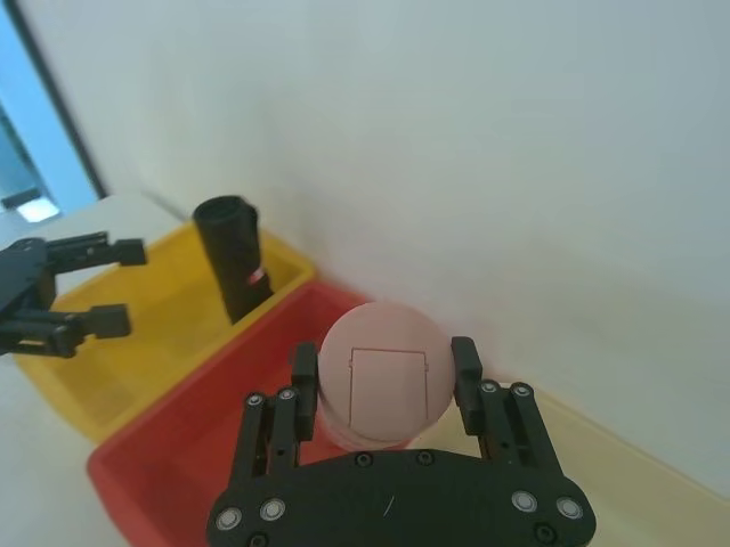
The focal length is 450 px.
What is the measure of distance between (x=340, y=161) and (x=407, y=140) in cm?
7.6

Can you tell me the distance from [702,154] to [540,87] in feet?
0.262

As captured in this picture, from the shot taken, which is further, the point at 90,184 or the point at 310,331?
the point at 90,184

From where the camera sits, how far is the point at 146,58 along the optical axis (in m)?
0.483

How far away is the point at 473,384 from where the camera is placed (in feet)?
0.519

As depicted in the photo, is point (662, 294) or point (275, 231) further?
point (275, 231)

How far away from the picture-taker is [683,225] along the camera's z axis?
0.703ft

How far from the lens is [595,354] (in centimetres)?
29.8

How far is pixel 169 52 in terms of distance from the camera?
1.461 ft

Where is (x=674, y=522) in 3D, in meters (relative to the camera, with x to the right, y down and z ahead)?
(0.213, 0.174, 0.308)

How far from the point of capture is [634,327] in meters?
0.265

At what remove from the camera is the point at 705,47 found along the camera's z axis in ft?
0.571

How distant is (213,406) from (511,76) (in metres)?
0.341

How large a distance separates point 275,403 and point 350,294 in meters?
0.288

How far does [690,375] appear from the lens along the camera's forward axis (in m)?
0.256

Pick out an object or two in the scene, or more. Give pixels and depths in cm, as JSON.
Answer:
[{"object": "pink-lidded jar", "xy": [383, 383], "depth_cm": 15.8}]

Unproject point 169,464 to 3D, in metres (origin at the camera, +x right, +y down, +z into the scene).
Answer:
(-0.166, 0.161, 0.373)

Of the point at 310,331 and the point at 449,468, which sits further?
the point at 310,331
